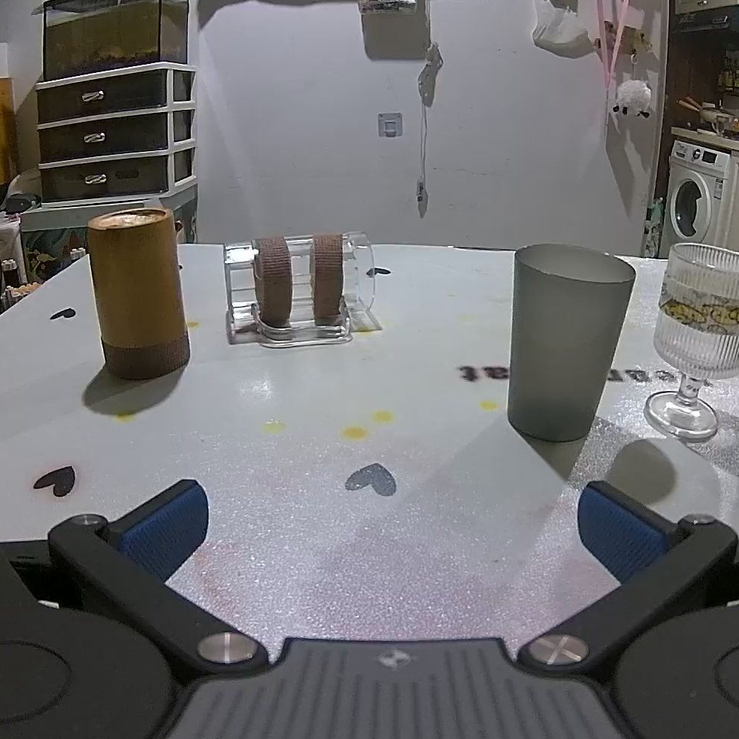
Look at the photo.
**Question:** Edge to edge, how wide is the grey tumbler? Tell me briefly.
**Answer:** The grey tumbler: about 0.07 meters.

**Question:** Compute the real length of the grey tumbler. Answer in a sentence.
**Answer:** It comes to about 0.13 meters.

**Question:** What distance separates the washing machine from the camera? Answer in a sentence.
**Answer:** The camera is 2.64 meters from the washing machine.

